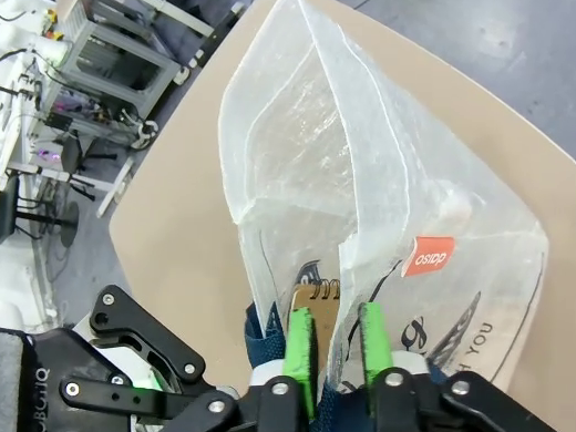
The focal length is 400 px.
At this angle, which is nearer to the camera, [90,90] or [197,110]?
[197,110]

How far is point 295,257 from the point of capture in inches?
6.60

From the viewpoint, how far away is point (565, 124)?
104.2cm

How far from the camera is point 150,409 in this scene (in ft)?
0.468

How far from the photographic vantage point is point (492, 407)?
0.083 metres

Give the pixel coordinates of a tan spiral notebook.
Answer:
[318, 290]

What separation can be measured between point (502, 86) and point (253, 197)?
4.408 ft

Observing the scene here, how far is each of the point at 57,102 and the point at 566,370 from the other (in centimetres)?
263.4

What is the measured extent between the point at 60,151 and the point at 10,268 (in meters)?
1.328

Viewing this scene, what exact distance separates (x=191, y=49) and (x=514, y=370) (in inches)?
96.55

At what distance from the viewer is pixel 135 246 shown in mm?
714

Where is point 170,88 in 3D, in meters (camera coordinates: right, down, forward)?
(-0.742, -0.810, 2.382)

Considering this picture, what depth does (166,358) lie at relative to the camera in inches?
6.50

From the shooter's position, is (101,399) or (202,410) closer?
(202,410)

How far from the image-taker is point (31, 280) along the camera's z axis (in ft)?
10.397

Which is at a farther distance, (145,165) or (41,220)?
(41,220)

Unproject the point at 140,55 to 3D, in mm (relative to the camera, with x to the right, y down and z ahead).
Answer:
(-828, -904, 2037)

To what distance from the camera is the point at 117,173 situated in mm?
2565
